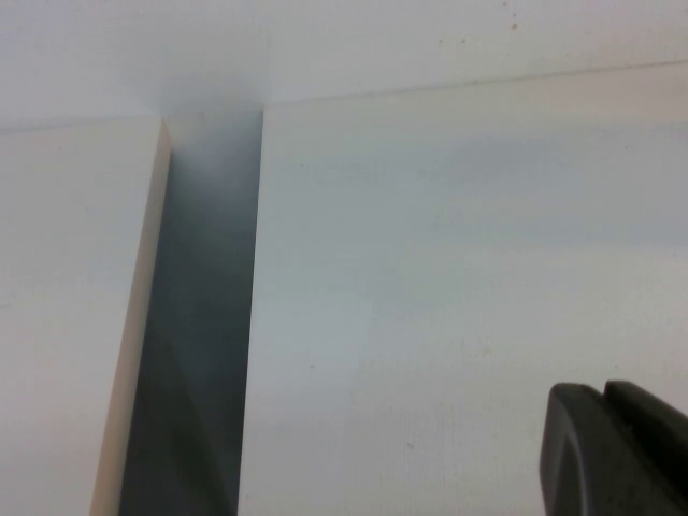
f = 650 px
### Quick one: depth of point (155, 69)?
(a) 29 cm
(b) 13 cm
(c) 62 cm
c

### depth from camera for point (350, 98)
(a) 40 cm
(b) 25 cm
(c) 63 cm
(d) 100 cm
c

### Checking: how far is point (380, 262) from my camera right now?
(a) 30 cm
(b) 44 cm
b

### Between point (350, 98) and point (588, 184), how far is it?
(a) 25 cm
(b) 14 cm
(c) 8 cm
a

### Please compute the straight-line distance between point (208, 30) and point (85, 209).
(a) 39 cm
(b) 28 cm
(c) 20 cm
c

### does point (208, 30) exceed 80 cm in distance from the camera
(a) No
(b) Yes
a

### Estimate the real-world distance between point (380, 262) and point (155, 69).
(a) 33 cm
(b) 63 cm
a

